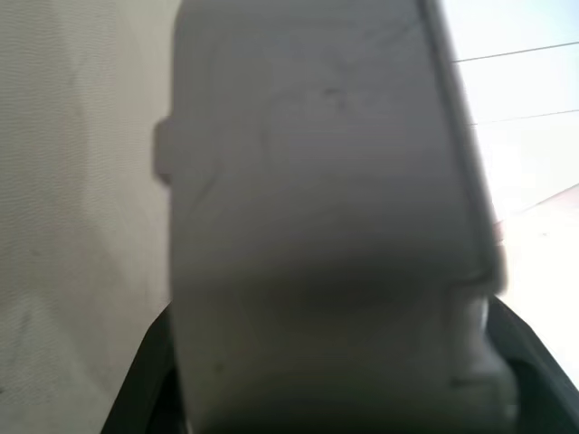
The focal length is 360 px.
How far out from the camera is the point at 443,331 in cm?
6.9

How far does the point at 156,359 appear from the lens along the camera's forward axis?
0.229ft

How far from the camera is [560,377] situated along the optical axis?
65mm

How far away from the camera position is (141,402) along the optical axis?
0.062 metres

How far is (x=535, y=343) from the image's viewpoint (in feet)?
0.234

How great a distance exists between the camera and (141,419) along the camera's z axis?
0.059 meters
